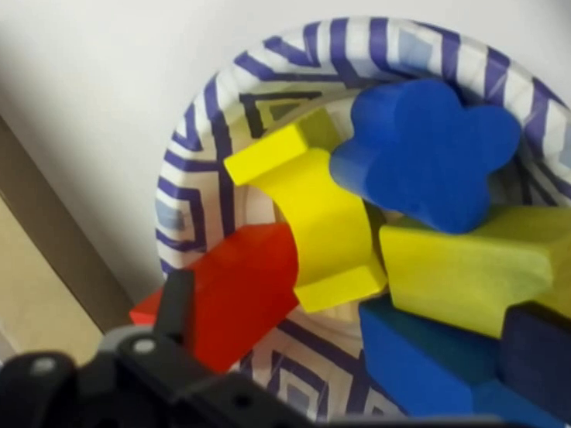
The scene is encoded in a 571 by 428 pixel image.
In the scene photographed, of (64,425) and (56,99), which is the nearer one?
(64,425)

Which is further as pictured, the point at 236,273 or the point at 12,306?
the point at 12,306

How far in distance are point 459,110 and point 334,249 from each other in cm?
6.1

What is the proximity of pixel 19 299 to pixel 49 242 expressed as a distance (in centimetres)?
2.7

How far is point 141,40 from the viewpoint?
0.236m

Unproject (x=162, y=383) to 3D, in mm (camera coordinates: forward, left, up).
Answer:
(100, 22, -31)

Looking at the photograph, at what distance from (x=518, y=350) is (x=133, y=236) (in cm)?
18.5

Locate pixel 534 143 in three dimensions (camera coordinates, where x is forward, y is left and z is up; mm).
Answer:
(161, -67, 19)

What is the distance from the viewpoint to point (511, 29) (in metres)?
0.180

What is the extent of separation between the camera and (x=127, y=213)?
0.273 metres

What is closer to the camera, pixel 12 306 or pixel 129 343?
pixel 129 343

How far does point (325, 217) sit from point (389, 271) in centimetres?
2.7

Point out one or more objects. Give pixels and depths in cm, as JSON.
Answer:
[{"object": "yellow arch-like block", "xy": [331, 217], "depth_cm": 18.9}, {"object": "blue flower-shaped block", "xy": [432, 148], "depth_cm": 15.5}, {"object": "thick yellow block", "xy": [459, 275], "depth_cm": 16.1}, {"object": "red block", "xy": [246, 286], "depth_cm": 19.9}, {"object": "round bowl", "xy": [197, 148], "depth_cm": 18.7}]

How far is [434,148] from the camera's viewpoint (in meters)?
0.156

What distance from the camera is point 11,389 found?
0.096 meters

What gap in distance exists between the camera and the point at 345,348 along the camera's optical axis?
225mm

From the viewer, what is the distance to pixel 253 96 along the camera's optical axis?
0.179m

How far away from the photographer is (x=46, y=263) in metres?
0.221
